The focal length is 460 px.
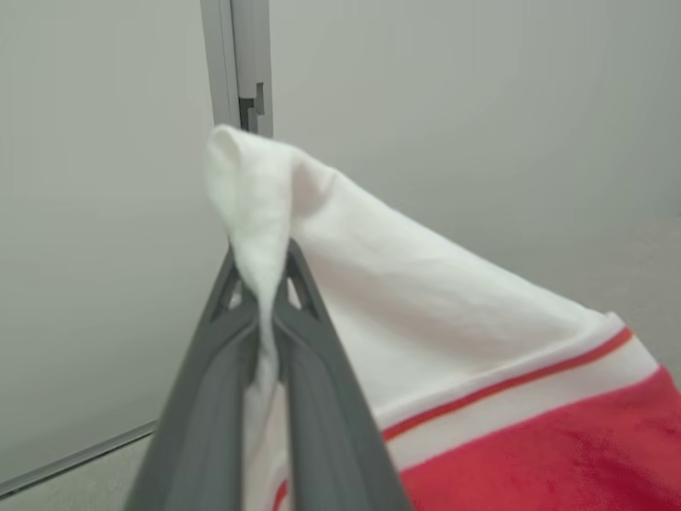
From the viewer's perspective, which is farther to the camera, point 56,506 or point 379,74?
point 379,74

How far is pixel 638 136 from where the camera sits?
78.4 centimetres

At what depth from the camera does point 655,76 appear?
0.723 meters

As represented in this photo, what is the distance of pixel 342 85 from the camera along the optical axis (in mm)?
460

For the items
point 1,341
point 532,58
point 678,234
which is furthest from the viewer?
point 532,58

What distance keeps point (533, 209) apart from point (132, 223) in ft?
1.960

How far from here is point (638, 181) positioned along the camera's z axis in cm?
85.7

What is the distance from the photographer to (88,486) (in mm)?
252

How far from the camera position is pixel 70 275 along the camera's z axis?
0.377 m

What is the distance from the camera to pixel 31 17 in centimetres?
27.7

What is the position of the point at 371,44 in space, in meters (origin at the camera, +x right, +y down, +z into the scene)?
(0.031, -0.212, 0.454)

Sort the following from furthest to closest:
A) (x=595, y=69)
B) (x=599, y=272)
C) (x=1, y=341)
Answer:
1. (x=595, y=69)
2. (x=599, y=272)
3. (x=1, y=341)

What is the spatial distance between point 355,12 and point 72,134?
0.283 metres

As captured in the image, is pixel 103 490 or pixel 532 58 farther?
pixel 532 58

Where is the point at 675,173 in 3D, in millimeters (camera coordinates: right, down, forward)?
(618, -153, 908)

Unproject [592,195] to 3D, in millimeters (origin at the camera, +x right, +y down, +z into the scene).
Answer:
(414, -101, 804)

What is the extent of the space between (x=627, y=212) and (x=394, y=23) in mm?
653

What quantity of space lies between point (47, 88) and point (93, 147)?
0.055m

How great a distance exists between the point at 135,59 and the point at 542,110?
0.533 meters

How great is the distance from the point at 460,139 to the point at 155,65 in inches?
15.26

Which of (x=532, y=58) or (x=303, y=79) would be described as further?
(x=532, y=58)

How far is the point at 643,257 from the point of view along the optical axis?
472mm

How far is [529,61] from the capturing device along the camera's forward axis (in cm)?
58.0
